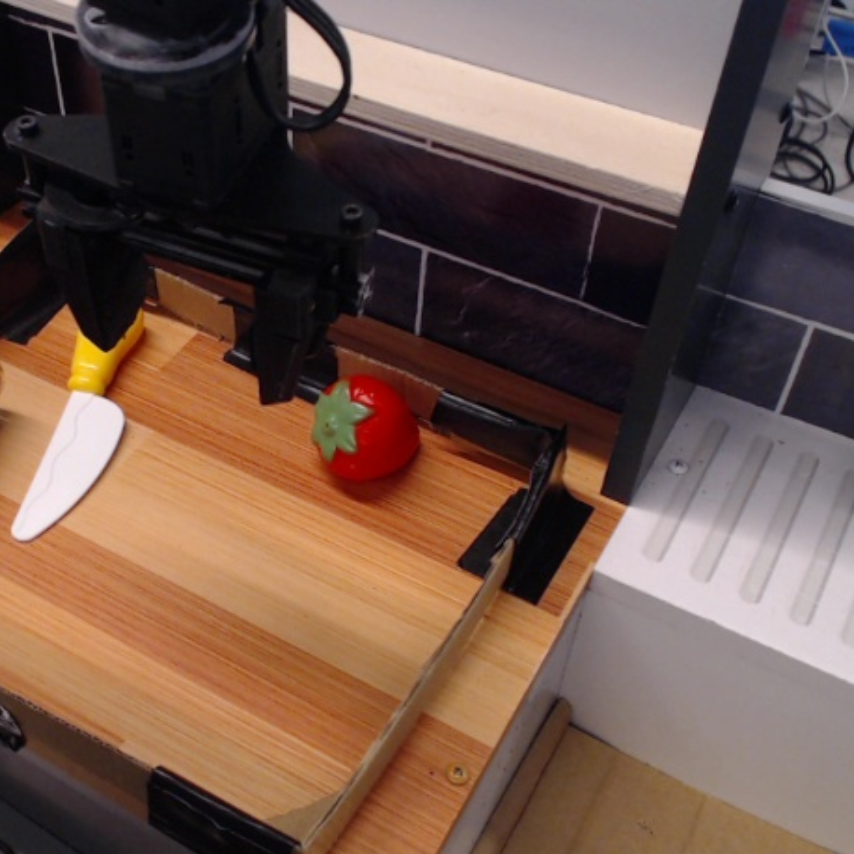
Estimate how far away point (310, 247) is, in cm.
28.6
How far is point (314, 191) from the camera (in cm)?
28.2
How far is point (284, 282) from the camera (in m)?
0.28
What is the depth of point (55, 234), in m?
0.30
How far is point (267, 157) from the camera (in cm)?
29.0
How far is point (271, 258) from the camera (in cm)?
29.4
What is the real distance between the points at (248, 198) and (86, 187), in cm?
5.1
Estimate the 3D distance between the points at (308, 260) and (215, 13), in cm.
6.5
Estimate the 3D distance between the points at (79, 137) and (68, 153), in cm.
0.7
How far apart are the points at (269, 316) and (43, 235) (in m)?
0.07
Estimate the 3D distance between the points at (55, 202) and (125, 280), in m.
0.04
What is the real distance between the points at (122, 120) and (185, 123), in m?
0.02
